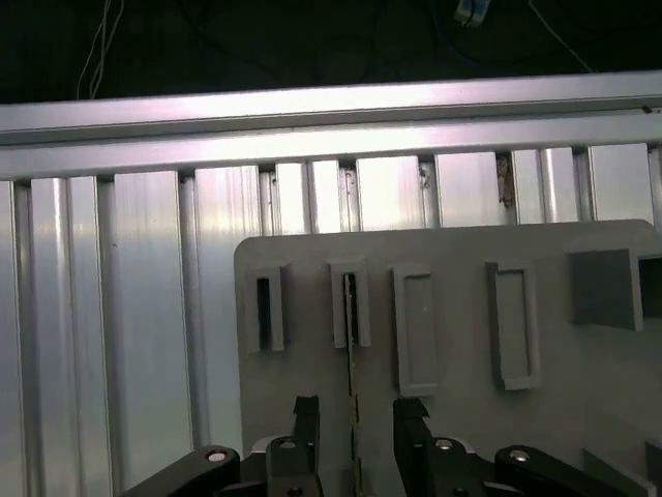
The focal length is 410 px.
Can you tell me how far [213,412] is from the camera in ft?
0.64

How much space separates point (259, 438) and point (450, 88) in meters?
0.20

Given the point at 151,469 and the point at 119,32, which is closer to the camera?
the point at 151,469

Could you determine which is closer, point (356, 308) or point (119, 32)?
point (356, 308)

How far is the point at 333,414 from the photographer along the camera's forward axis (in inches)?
7.52

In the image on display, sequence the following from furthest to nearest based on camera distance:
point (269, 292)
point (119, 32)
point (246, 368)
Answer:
point (119, 32) → point (246, 368) → point (269, 292)

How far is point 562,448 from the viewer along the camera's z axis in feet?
0.63

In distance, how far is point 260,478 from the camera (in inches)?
4.12

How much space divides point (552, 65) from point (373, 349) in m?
1.18

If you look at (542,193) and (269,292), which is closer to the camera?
(269,292)

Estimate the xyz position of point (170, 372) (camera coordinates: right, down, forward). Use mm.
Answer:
(-77, 57, 196)

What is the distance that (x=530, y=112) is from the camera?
21.3cm

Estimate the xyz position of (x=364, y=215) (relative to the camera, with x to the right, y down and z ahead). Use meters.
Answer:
(0.017, -0.019, 0.203)

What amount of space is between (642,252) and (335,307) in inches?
4.90

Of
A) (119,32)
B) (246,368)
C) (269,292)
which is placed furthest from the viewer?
(119,32)

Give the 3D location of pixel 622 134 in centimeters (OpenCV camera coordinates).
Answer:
(15.1, -6.2, 20.9)

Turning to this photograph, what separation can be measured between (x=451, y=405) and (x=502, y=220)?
0.309ft

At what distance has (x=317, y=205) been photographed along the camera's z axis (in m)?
0.20

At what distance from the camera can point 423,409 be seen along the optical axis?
0.14 metres

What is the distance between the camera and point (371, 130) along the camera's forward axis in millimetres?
206

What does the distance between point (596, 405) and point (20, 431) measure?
0.28 m

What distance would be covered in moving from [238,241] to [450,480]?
142mm

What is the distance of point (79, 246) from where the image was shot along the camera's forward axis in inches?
7.80
